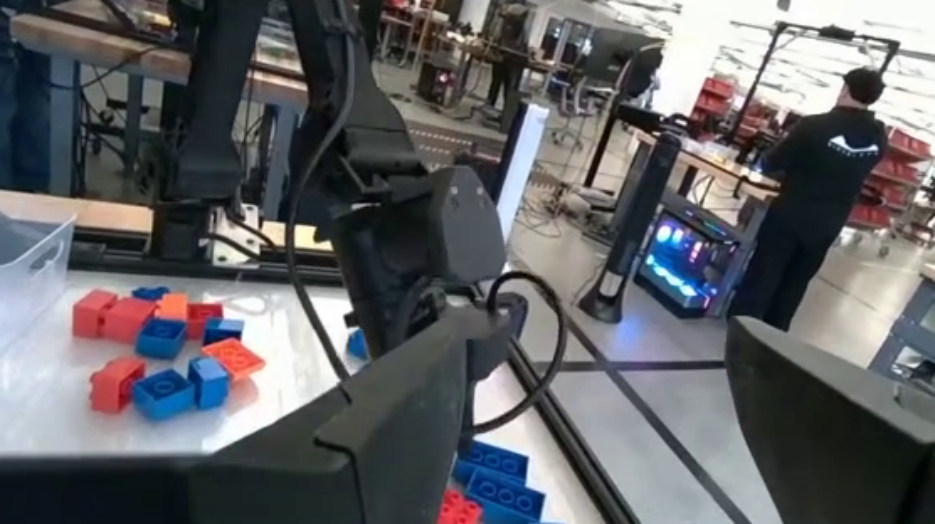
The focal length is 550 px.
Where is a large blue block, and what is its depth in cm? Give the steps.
Location: (510, 501)
Endpoints: (466, 487), (539, 519)
Apparent span = sqrt((539 - 466)**2 + (519 - 487)**2) = 80 px
Real span ~ 6.5 cm
Depth = focal length * real span / apparent span = 550 * 6.5 / 80 = 44.7 cm
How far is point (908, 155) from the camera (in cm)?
430.3
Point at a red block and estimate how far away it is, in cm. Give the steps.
Location: (113, 380)
Endpoints: (118, 358), (118, 412)
Apparent span = 412 - 358 = 54 px
Real span ~ 4.2 cm
Depth = focal length * real span / apparent span = 550 * 4.2 / 54 = 42.8 cm
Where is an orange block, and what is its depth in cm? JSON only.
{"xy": [241, 361], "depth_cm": 49.3}
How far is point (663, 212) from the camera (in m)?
3.512
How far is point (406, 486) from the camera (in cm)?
7.6
